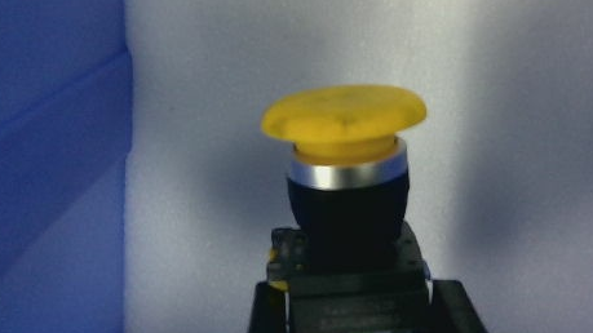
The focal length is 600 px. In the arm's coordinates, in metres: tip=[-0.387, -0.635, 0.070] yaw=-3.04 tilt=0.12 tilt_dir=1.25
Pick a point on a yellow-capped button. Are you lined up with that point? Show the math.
Yellow-capped button: pixel (339, 125)
Spot straight below the gripper: (358, 315)
Error right in the picture ≈ -0.003 m
Error up in the picture ≈ 0.055 m
Picture right, in the arm's axes = (cos(yaw), sin(yaw)) = (cos(-3.04), sin(-3.04)) = (-0.995, -0.101)
Picture up, in the arm's axes = (-sin(yaw), cos(yaw)) = (0.101, -0.995)
Move = error right × picture right + error up × picture up = -0.003 × (-0.995, -0.101) + 0.055 × (0.101, -0.995) = (0.009, -0.054) m
New position = tip + move = (-0.387, -0.635) + (0.009, -0.054) = (-0.378, -0.689) m
Length of the move = √(0.009² + (-0.054)²) = 0.055 m
Lined up (within 0.02 m)? 0.055 ≥ 0.02, so no
